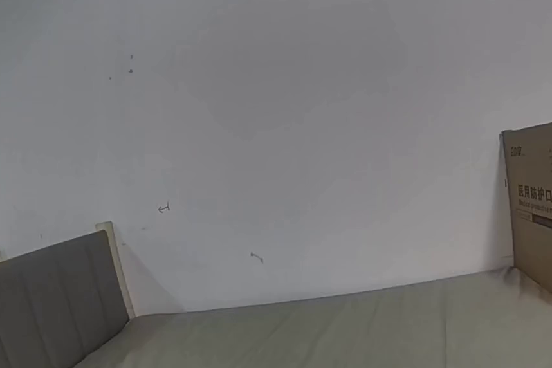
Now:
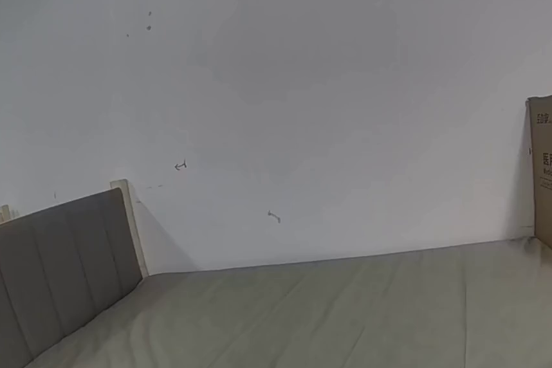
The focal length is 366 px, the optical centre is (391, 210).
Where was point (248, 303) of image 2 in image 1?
[234, 343]
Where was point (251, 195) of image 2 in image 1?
[233, 236]
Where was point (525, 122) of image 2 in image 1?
[499, 155]
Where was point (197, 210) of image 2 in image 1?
[181, 251]
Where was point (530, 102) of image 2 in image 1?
[503, 135]
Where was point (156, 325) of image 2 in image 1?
[144, 366]
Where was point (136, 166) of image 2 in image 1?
[120, 207]
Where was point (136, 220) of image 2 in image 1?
[121, 263]
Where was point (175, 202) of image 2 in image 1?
[159, 244]
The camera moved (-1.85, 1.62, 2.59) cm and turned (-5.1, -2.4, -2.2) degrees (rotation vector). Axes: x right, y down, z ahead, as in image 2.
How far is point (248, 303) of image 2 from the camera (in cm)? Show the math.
Match in image 1: (234, 343)
Lens distortion: too large to triangulate
Estimated depth ≈ 93.8 cm
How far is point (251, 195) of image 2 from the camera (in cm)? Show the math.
Match in image 1: (233, 236)
Lens distortion: too large to triangulate
Estimated depth ≈ 122.0 cm
